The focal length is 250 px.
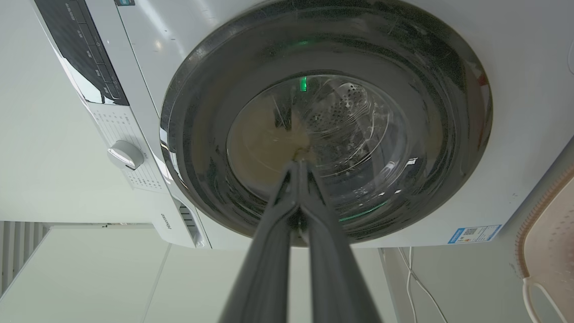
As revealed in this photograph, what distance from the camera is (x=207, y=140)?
14.66 inches

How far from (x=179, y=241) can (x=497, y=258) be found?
2.624 ft

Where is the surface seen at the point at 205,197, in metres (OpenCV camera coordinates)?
(-0.143, 0.062, 0.440)

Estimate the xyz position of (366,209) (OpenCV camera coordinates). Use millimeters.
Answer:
(159, 95, 503)

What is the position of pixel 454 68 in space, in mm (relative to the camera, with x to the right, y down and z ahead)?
(205, -114, 293)

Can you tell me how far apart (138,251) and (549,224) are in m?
1.647

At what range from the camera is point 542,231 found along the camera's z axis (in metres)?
0.376

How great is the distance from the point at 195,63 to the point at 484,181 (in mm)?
542

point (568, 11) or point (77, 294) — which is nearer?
point (568, 11)

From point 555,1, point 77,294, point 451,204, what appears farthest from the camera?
point 77,294

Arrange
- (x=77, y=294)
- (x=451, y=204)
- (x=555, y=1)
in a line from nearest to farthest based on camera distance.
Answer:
(x=555, y=1)
(x=451, y=204)
(x=77, y=294)

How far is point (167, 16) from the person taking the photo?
0.300m

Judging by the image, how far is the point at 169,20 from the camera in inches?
11.90

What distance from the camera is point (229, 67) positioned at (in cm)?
28.9

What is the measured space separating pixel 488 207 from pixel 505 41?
361 mm

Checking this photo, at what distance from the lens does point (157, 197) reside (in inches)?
19.43

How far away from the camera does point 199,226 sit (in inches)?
21.17

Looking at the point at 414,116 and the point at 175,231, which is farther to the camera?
the point at 175,231

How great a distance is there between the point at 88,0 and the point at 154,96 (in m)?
0.135

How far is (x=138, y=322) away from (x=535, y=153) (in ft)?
5.001

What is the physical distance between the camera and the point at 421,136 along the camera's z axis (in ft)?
1.213

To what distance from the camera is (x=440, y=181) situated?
0.416 m

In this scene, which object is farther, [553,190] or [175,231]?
[175,231]
